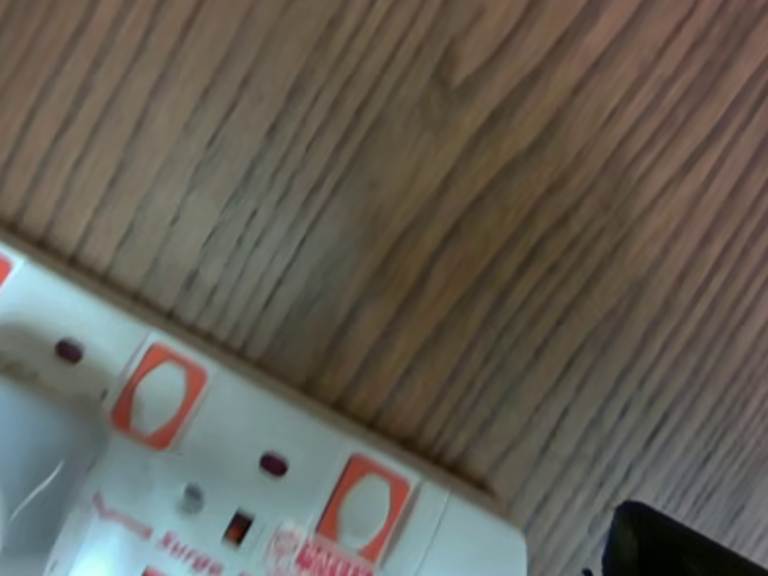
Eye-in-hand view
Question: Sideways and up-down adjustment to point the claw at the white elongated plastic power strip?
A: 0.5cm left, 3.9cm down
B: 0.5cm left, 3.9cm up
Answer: A

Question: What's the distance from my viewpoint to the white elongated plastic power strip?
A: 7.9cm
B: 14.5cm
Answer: B

